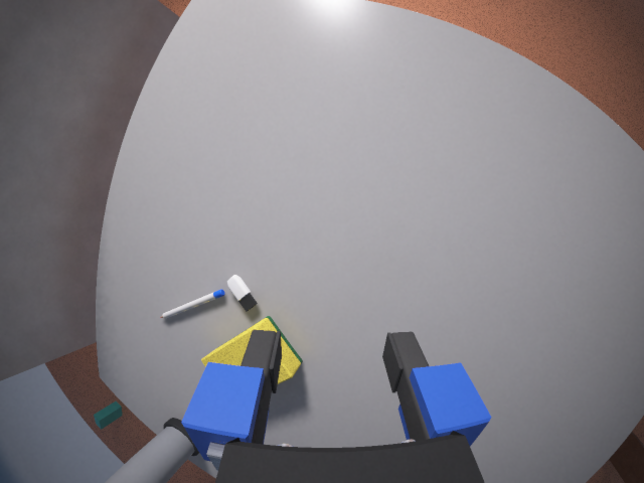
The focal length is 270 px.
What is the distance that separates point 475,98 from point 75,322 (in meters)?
0.94

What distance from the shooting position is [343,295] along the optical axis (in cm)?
28.7

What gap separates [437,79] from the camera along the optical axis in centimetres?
24.0

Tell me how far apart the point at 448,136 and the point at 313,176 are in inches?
5.96

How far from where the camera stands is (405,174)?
260 mm

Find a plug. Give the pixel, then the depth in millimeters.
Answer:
(242,292), 306 millimeters

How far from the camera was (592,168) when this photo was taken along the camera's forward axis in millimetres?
198

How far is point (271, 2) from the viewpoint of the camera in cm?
27.7

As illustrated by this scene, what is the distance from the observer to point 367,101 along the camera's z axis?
0.26 m

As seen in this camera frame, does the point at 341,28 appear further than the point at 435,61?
Yes

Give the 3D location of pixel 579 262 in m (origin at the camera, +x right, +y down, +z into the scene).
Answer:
(0.302, 0.024, 0.213)

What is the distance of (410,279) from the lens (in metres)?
0.27

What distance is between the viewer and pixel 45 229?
0.35 meters

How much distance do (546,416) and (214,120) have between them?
61.9 cm

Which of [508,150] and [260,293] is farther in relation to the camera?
[260,293]

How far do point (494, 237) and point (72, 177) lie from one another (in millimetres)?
721

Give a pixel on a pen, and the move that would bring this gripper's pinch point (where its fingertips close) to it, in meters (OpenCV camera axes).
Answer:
(194, 304), offset (-0.178, 0.033, 0.201)

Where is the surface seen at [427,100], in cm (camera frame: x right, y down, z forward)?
(11.3, -15.1, 24.6)
